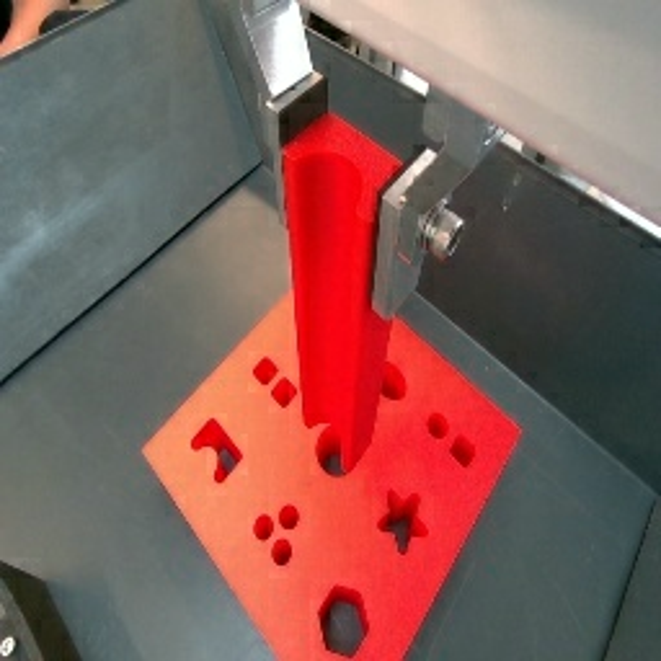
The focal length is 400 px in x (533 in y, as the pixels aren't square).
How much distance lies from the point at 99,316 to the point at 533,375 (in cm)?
47.0

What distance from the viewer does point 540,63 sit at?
65 millimetres

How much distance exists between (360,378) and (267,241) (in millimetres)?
362

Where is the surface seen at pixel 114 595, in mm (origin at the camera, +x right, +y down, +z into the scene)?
(-172, 164, 330)

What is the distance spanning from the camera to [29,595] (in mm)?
299

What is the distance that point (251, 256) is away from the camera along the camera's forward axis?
1.615ft

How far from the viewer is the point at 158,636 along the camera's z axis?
31.7cm

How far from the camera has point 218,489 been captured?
1.046 ft

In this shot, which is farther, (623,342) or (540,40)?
(623,342)

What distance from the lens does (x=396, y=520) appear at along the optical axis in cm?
33.7

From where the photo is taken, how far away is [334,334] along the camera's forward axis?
0.162 meters

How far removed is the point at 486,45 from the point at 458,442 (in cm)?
30.5

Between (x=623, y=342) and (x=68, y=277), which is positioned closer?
(x=623, y=342)

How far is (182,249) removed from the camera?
0.498 metres

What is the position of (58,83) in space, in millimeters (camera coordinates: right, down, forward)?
(-299, -208, 449)

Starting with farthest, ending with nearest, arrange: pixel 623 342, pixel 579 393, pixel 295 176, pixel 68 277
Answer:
pixel 68 277, pixel 579 393, pixel 623 342, pixel 295 176

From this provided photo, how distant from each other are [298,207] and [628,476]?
0.400 meters

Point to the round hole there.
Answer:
(336,458)
